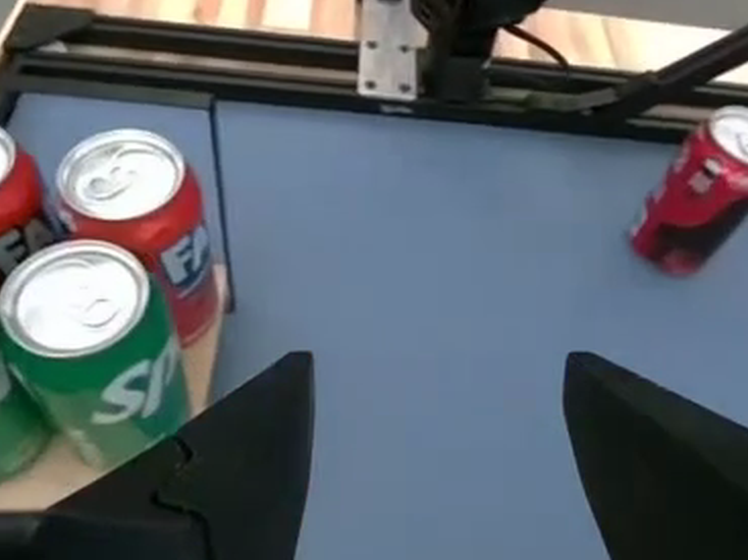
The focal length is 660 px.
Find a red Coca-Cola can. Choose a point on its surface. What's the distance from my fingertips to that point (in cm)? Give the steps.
Where the fingertips would meet: at (440, 381), depth ≈ 11.0 cm
Red Coca-Cola can: at (724, 172), depth ≈ 43.4 cm
Ahead = object depth - fingertip depth = 43.4 - 11.0 = 32.4 cm
Right of the fingertips ≈ 21.8 cm
Down from the fingertips ≈ -8.1 cm
Distance = √(ahead² + right² + down²) = √(32.4² + 21.8² + (-8.1)²) = 39.9 cm
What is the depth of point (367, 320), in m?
0.463
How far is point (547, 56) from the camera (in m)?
0.668
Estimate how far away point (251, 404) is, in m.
0.084
